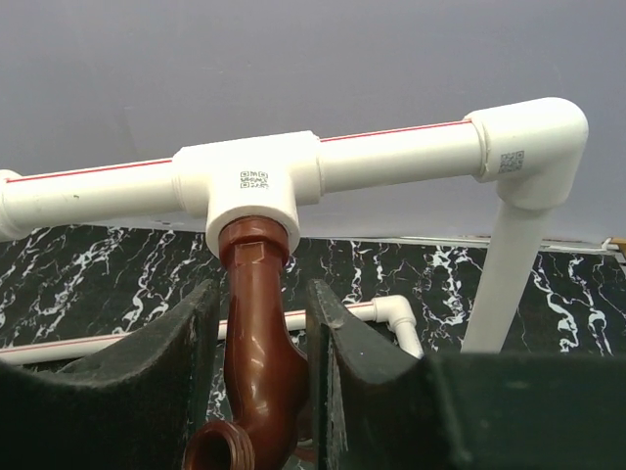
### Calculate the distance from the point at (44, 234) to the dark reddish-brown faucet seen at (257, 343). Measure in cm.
My estimate is 82.1 cm.

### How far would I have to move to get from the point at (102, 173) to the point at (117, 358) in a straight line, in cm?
Looks like 13.1 cm.

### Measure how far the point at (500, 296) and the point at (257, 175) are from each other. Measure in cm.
Roughly 17.5 cm.

